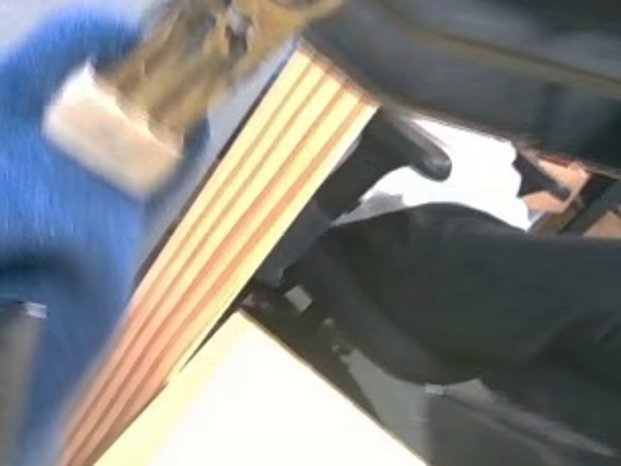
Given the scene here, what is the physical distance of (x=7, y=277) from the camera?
0.11 m

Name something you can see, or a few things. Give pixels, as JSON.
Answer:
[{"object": "blue sock", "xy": [1, 169]}]

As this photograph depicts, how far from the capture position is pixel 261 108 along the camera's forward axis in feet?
1.37

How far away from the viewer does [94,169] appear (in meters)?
0.12

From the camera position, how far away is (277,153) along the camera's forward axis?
419 mm

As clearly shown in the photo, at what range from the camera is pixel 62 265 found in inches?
4.34

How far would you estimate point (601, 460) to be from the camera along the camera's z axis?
0.08 m

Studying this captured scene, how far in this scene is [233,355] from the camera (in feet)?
1.86

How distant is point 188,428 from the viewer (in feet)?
1.60
